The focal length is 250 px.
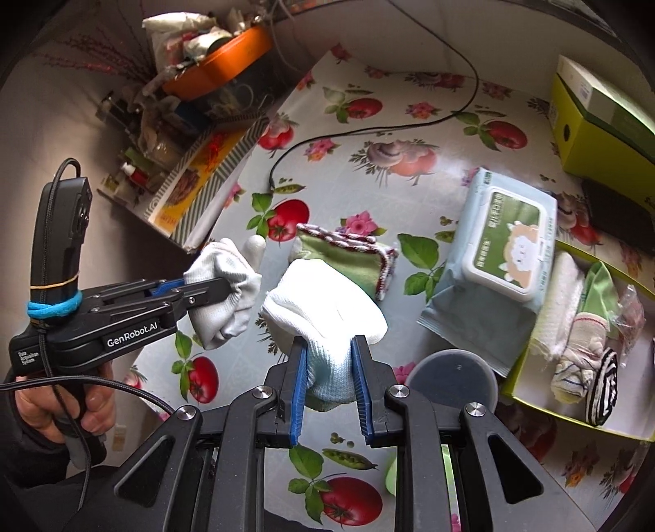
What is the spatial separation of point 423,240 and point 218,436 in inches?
9.93

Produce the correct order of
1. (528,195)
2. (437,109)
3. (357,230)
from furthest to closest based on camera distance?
(437,109) > (357,230) > (528,195)

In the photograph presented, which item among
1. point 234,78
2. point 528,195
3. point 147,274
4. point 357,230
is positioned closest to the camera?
point 528,195

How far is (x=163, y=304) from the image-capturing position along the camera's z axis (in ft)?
0.412

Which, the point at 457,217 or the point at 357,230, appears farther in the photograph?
the point at 357,230

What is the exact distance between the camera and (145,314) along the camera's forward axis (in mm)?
109

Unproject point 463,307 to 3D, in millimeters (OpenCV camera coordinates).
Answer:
(108, 23, 178)

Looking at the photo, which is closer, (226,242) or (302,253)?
(226,242)

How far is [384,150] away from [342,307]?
0.924 ft

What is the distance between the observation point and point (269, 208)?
359 mm

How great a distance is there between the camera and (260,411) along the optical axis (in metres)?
0.071

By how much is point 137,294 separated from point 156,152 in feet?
1.830

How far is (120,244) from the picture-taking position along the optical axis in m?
0.780

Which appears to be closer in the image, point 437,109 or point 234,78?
point 437,109

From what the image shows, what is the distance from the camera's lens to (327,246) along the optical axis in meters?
0.251

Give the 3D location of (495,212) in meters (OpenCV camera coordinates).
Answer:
(0.139, -0.055, 0.169)

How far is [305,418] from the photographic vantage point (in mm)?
234

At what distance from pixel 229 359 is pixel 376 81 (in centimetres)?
55.4

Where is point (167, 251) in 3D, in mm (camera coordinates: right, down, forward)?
(-708, -118, 958)

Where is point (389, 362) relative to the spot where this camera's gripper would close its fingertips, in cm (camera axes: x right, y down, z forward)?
(5.8, 4.4, 9.7)

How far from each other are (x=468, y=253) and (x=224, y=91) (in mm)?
576

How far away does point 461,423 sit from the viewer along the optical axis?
6.2 cm

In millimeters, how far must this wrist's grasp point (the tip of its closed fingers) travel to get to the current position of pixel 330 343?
21

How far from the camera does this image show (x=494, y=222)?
0.167m

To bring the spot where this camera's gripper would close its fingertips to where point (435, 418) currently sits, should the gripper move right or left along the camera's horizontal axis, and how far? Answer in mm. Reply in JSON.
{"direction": "right", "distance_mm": 32}

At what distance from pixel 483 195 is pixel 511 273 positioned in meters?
0.077

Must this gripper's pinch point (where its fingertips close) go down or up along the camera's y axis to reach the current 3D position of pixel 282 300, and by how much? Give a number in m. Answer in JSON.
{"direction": "up", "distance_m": 0.025}
